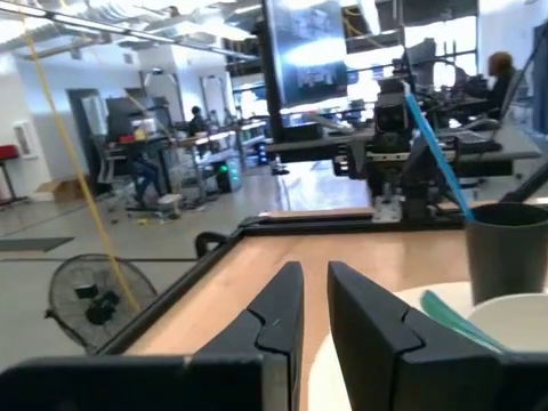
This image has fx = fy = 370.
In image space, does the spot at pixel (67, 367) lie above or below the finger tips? below
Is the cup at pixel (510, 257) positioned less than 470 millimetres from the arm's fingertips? yes
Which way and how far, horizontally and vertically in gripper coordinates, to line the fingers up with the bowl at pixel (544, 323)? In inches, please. 8.5 inches to the right, 5.6 inches down
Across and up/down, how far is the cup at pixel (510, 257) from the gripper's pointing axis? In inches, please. 8.0 inches to the right, 4.0 inches down
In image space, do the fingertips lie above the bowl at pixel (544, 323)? yes
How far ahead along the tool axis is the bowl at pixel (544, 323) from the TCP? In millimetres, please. 165 millimetres
